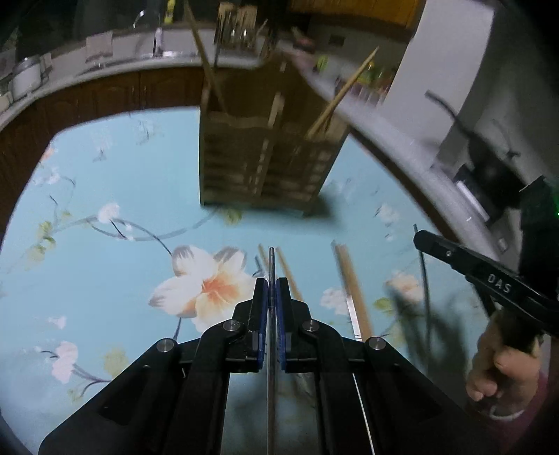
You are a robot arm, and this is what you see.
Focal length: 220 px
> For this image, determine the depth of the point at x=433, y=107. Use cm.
52.9 cm
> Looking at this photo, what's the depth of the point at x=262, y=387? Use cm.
14.4 cm
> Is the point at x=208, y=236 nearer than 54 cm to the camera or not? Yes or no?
yes
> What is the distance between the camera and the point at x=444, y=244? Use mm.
140 mm
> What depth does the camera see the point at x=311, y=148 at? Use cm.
20.7 cm
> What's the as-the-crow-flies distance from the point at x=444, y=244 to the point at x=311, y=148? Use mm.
158 mm
